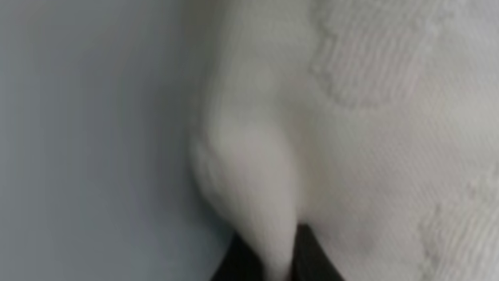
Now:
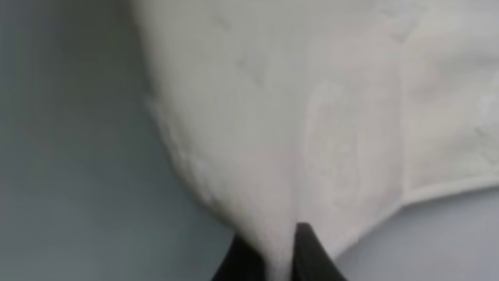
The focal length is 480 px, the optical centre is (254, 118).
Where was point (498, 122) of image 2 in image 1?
out of view
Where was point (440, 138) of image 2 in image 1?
out of view
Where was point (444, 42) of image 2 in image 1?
out of view
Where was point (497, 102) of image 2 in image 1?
out of view
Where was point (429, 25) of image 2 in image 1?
out of view
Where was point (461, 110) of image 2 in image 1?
out of view
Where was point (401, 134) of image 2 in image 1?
out of view
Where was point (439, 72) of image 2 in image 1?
out of view
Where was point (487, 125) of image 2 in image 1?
out of view
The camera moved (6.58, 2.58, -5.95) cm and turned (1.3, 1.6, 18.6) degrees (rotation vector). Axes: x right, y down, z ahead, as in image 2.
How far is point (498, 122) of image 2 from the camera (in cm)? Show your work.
In image 1: out of view, so can't triangulate
Depth ≈ 18.8 cm
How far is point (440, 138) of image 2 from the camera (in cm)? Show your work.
In image 1: out of view, so can't triangulate
Depth ≈ 18.9 cm
